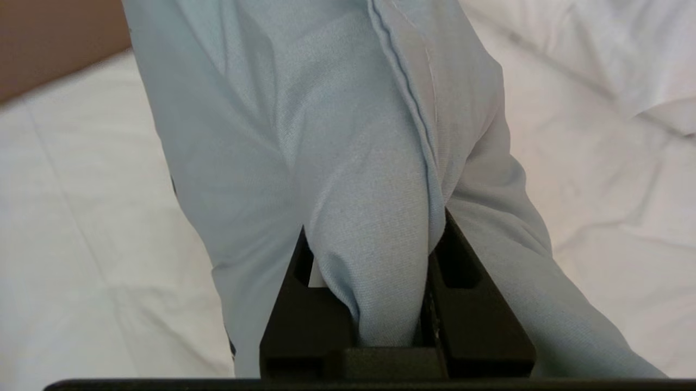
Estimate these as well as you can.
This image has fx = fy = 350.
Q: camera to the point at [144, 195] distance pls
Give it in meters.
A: 0.474 meters
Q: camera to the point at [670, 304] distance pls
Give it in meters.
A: 0.459 meters
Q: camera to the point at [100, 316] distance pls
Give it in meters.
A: 0.400 meters
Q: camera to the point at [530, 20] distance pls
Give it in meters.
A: 0.644 meters
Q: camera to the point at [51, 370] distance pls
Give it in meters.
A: 0.378 meters
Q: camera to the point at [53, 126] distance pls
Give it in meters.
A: 0.518 meters
